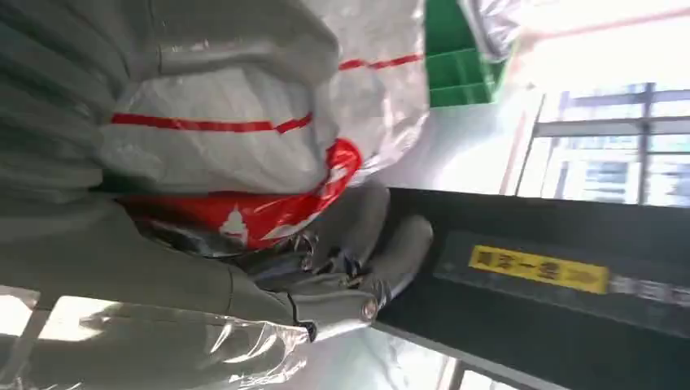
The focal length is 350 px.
How far away from the viewer does point x=456, y=348 sit?
Approximately 0.285 meters.
Camera distance of point x=568, y=236?
0.307 meters, roughly.
Now determine: point x=500, y=312 or point x=497, y=238, which is farther from the camera?
Point x=497, y=238 is further.
